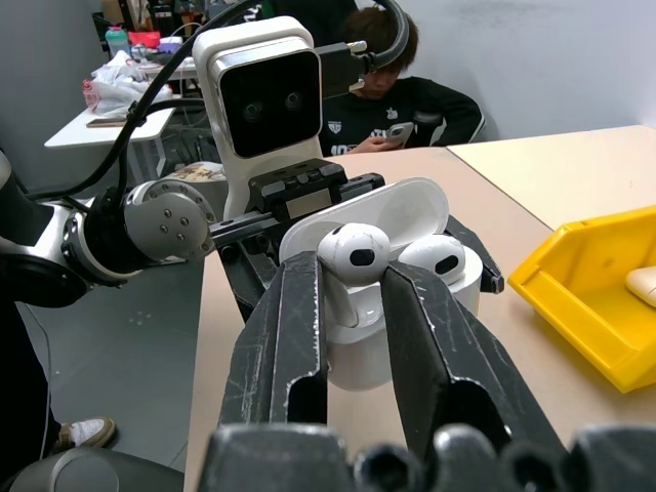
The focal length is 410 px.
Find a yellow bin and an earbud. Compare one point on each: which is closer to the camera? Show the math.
Yellow bin: at (572, 277), depth ≈ 33.7 cm
Earbud: at (438, 253), depth ≈ 11.0 cm
Compare the depths: 11.0 < 33.7
Closer: earbud
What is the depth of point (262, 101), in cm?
15.8
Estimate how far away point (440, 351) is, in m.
0.063
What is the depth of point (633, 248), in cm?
34.5
